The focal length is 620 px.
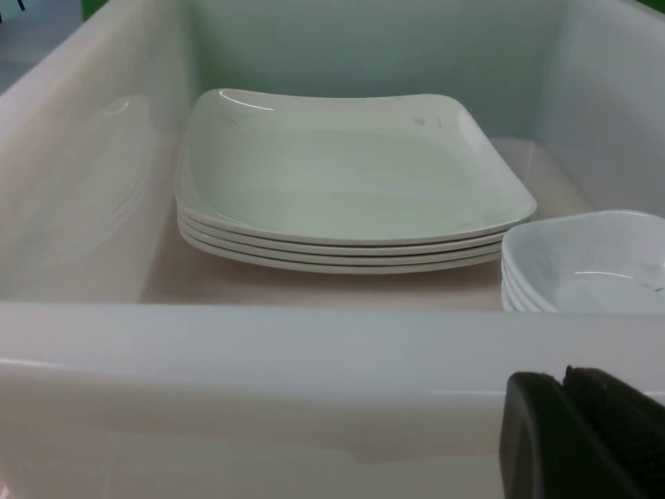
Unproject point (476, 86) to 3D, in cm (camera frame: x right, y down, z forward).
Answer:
(13.8, -15.5, 60.3)

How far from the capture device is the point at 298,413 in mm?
139

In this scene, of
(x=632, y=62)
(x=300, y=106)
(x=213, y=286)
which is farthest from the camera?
(x=300, y=106)

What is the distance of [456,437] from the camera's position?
0.140m

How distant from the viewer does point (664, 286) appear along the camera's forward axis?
0.358m

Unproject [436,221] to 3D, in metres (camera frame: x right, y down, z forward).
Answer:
(0.070, -0.019, 0.426)

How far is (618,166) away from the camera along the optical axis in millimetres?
480

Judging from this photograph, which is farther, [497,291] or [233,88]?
[233,88]

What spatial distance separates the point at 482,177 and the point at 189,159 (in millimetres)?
220

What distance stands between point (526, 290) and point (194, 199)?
0.219 meters

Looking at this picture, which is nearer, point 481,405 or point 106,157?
point 481,405

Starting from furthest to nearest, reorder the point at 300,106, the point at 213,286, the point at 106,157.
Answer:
the point at 300,106 > the point at 213,286 > the point at 106,157

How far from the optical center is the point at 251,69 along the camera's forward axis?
1.912ft

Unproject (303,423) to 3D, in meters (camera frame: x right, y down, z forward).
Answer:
(-0.007, 0.039, 0.140)

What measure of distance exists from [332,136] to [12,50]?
53.8 cm

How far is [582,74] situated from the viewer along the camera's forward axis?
546mm

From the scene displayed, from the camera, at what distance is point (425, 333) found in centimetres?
15.3

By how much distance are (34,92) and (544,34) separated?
1.526 feet

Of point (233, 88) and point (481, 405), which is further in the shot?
point (233, 88)

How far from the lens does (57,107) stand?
27.9 cm

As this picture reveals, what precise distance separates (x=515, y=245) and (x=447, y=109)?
0.235 meters

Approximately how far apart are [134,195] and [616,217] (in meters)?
0.290

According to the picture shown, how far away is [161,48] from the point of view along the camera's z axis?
472mm
